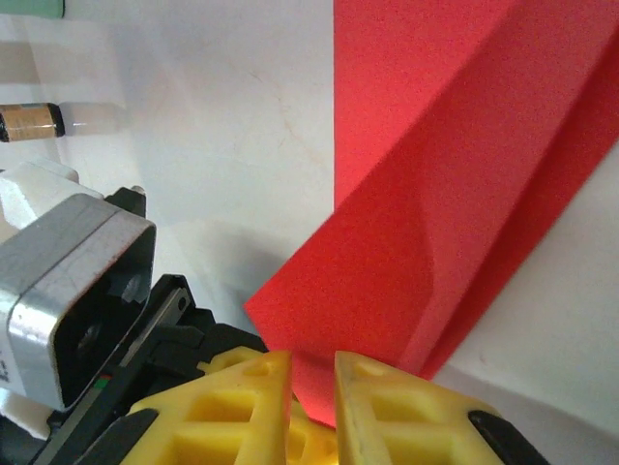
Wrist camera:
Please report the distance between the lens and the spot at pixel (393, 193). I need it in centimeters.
9.7
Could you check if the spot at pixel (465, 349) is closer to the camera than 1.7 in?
No.
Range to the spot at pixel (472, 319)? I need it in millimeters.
95
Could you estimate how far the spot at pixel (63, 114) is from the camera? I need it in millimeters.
482
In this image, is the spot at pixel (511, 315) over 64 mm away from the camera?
Yes.
